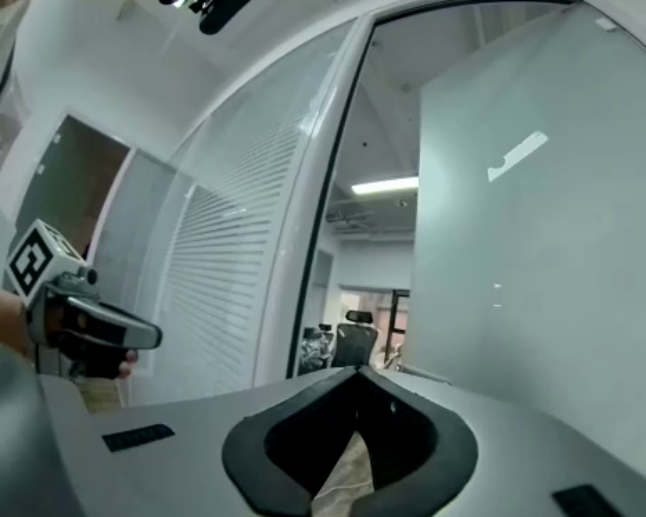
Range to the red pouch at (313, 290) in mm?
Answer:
not in frame
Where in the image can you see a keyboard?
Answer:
not in the image
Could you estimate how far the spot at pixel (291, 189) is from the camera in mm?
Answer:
388 mm
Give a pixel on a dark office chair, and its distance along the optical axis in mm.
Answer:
(355, 331), 1913 mm
